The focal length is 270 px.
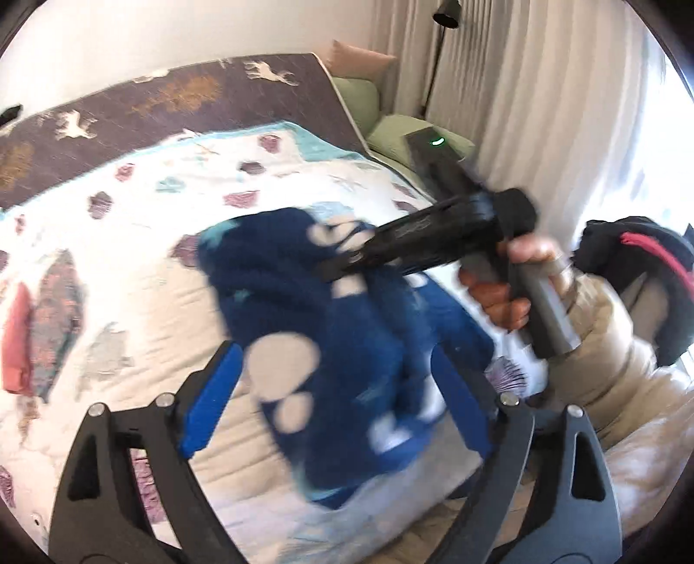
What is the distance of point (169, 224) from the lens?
1.526 ft

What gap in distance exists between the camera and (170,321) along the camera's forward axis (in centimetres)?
30.0

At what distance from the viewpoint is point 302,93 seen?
1017 millimetres

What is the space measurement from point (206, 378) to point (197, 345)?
229 millimetres

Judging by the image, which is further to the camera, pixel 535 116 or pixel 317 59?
pixel 317 59

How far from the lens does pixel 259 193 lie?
22.63 inches

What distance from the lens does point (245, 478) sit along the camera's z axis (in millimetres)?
179

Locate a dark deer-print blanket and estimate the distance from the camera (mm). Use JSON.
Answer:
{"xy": [174, 100], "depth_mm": 771}

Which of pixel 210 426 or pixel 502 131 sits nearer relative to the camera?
pixel 210 426

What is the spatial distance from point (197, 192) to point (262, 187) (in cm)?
25.5

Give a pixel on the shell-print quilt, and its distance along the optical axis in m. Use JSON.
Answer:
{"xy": [143, 243], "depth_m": 0.413}

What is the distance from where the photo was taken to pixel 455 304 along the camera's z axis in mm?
306

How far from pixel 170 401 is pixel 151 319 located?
0.964 ft

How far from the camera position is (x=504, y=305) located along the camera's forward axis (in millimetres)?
176

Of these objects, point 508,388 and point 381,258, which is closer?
point 381,258

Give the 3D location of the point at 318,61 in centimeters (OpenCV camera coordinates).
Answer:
(-10.0, -112.9, 107.5)

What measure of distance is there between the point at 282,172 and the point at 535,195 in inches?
42.92

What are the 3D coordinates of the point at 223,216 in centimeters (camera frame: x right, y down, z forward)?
(-22.5, -12.0, 49.1)

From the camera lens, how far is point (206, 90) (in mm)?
834

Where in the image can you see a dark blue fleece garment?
[343,343]
